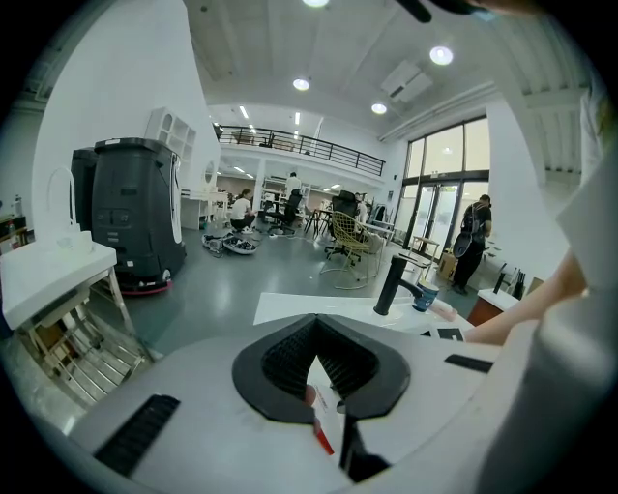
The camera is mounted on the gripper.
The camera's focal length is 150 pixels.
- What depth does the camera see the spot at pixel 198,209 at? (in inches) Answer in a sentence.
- The spot at pixel 198,209 is at a depth of 87.1 inches.
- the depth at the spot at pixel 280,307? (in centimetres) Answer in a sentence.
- Measured from the camera, the spot at pixel 280,307 is 33.9 centimetres away.
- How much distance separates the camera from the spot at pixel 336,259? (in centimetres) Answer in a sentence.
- In camera coordinates, the spot at pixel 336,259 has a depth of 223.2 centimetres.
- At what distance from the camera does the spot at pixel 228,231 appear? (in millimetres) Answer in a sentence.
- The z-distance from the camera to the spot at pixel 228,231 is 2607 millimetres.
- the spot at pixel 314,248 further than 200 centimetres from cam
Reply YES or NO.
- YES
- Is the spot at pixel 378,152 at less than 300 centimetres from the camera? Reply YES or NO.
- NO
